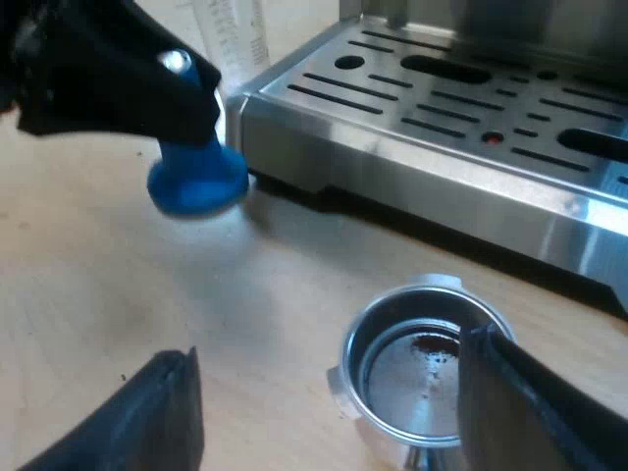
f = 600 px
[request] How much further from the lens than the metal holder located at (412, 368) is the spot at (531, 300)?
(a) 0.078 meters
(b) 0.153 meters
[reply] a
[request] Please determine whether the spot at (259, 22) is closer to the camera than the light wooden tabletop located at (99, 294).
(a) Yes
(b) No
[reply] b
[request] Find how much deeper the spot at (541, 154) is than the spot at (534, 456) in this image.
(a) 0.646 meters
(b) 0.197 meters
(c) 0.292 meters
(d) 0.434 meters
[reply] b
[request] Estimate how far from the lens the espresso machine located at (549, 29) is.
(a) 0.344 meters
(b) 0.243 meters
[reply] a
